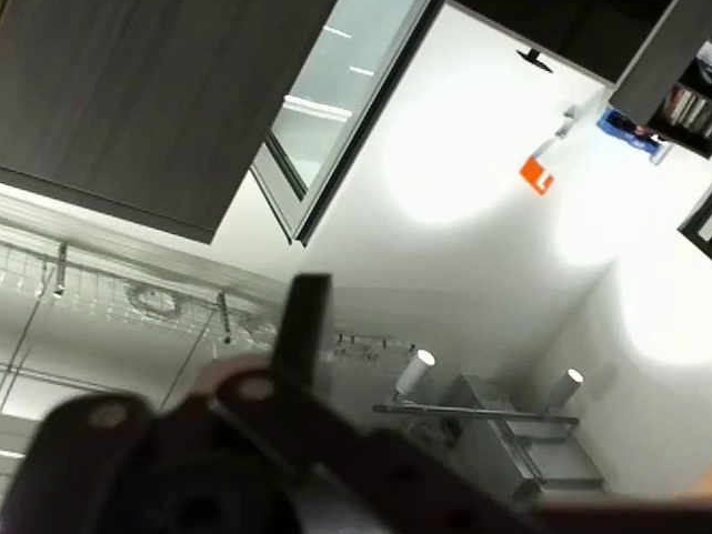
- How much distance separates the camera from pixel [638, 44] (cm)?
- 456.1 centimeters
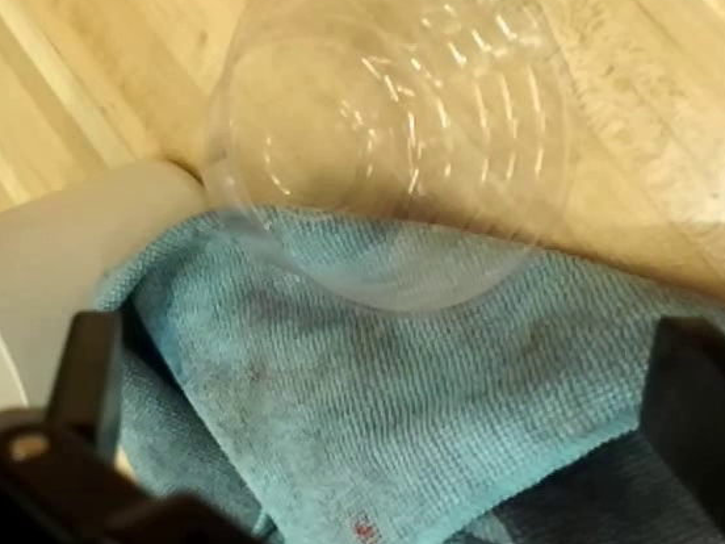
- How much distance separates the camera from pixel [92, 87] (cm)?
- 44.1 centimeters
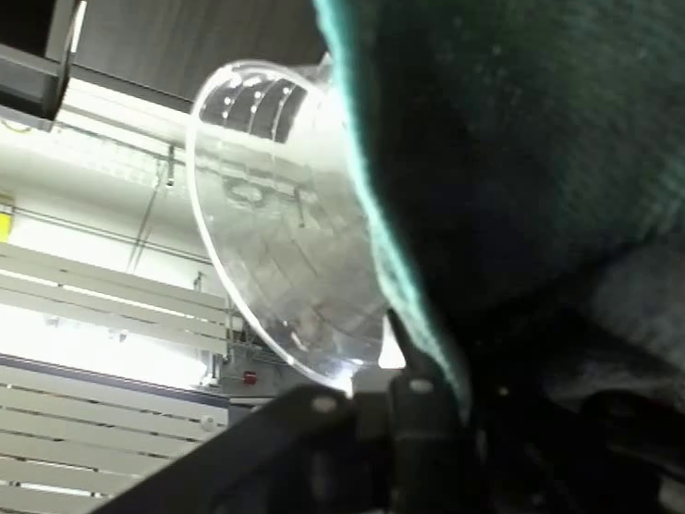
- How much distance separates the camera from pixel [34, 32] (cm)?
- 106.3 centimeters
